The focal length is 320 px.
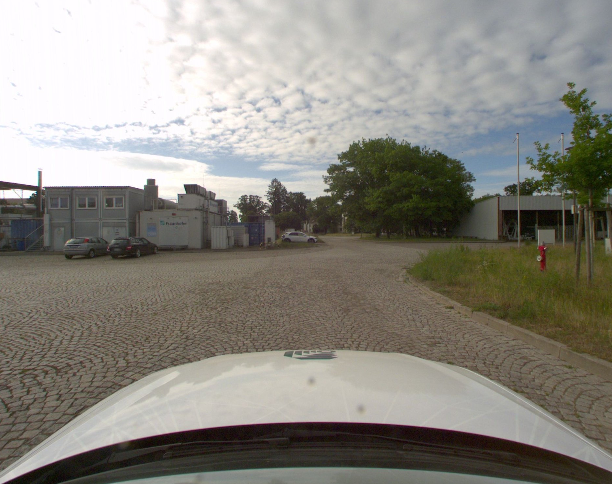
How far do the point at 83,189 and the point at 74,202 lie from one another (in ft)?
4.52

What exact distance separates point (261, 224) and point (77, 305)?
1125 inches

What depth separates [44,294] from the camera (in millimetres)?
7751

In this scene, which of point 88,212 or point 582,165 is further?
point 88,212

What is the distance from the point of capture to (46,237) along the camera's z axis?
2816 cm

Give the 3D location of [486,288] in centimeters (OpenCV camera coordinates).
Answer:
(444, 111, 781)

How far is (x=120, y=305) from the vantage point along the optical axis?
6567 millimetres

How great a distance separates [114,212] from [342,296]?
27696mm

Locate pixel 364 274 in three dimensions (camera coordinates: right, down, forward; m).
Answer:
(2.25, 1.22, 12.20)

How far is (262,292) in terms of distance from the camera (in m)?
8.44

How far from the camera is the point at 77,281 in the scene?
10043mm

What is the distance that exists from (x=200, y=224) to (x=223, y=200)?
10260 mm

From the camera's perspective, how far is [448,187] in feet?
138

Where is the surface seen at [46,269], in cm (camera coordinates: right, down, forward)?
(-1223, 128, 1496)

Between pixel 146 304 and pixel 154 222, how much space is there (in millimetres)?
24350

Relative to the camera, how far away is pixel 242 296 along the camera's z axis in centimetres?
779

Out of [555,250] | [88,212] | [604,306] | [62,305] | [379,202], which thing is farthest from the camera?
[379,202]

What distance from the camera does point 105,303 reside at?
6951 mm

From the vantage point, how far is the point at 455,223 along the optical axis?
5062 centimetres

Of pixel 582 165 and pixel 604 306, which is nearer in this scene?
pixel 604 306

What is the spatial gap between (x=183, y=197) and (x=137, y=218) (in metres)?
4.54

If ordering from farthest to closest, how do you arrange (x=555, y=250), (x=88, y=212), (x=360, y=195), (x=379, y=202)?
1. (x=360, y=195)
2. (x=379, y=202)
3. (x=88, y=212)
4. (x=555, y=250)
